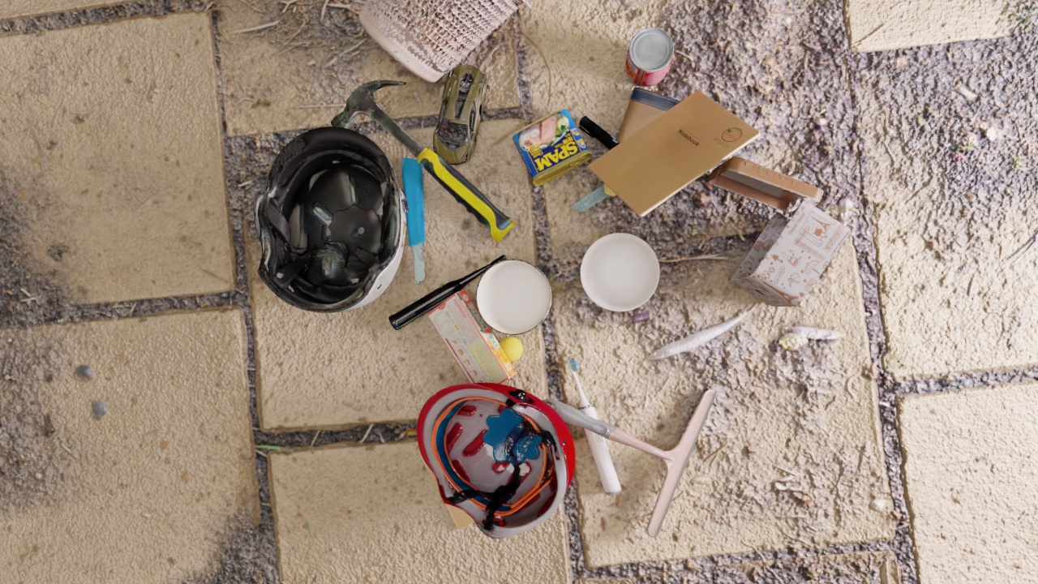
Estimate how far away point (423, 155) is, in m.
1.150
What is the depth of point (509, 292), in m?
1.127
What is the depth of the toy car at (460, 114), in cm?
118.2
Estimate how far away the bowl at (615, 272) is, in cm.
114.6
